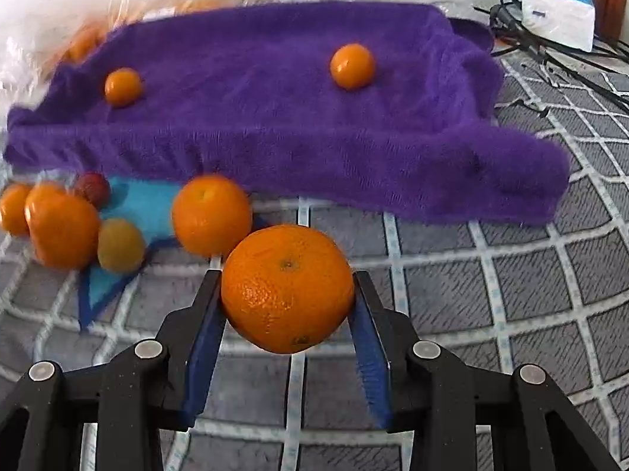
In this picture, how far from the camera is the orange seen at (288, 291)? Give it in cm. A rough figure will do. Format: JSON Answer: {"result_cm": 10}
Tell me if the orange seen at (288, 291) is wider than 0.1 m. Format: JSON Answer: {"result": false}
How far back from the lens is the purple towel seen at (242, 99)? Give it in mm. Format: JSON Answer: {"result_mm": 261}
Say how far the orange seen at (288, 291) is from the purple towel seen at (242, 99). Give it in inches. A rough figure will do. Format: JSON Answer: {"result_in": 8}
